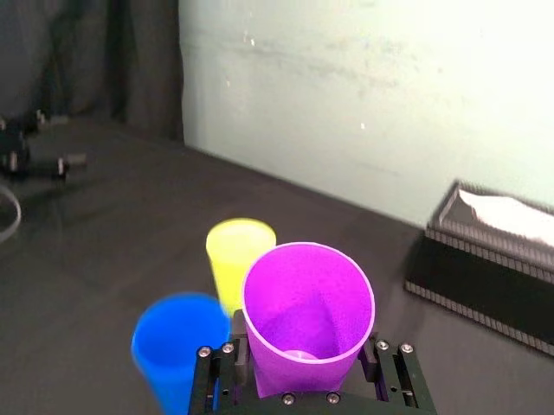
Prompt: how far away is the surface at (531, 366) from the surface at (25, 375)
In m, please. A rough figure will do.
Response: about 0.45 m

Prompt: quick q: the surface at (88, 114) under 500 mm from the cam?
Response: no

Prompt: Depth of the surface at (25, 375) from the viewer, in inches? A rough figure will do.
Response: about 11 in

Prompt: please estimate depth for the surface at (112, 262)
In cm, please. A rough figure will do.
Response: about 40 cm

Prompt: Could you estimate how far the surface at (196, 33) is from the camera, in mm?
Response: about 924 mm

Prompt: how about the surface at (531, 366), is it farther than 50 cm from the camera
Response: no

